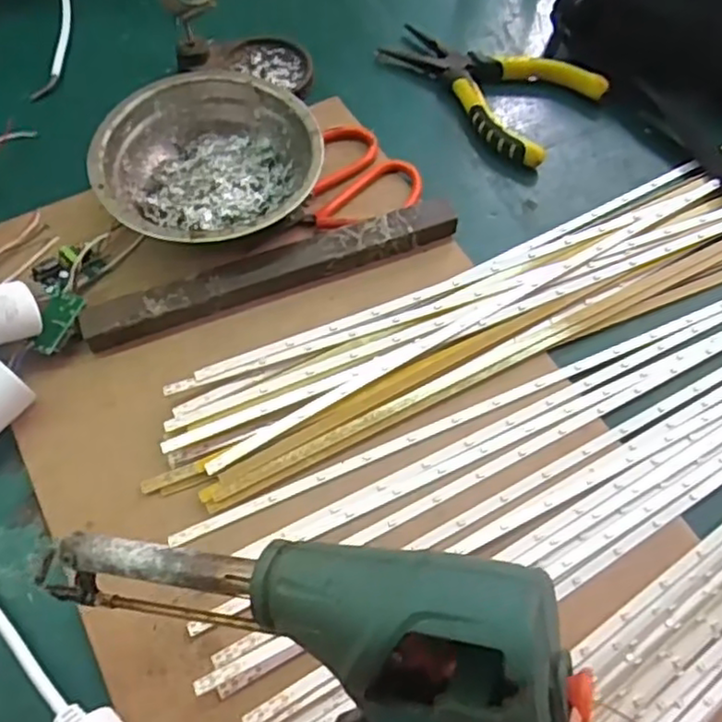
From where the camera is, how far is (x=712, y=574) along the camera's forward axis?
1.007 feet

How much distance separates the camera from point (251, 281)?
36.7 cm

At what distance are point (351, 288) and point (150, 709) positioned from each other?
22.6 centimetres

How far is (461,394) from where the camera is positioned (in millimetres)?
348

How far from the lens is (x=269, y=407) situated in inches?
13.16

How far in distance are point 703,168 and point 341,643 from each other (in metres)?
0.382

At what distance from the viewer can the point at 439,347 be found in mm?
352

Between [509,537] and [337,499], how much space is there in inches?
3.27

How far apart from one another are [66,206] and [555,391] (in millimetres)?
304

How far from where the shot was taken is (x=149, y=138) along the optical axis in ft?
1.333

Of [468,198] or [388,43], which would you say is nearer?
[468,198]

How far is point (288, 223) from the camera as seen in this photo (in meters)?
0.398

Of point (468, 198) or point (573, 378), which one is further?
point (468, 198)

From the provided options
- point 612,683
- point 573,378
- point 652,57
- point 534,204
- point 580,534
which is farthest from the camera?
point 652,57

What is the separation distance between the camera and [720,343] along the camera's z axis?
0.366 metres

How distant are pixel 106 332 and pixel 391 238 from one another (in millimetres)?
163

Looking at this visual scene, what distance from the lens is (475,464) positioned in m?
0.335

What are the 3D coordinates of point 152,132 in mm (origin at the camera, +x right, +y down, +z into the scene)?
(-127, -139, 407)

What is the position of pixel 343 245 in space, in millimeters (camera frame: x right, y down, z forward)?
(-10, -65, 377)

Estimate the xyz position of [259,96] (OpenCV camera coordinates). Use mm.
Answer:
(-61, -160, 405)

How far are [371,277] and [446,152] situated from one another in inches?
4.54

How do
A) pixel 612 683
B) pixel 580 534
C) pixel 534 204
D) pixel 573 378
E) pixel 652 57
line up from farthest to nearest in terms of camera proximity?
pixel 652 57 > pixel 534 204 > pixel 573 378 > pixel 580 534 > pixel 612 683

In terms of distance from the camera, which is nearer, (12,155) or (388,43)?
(12,155)
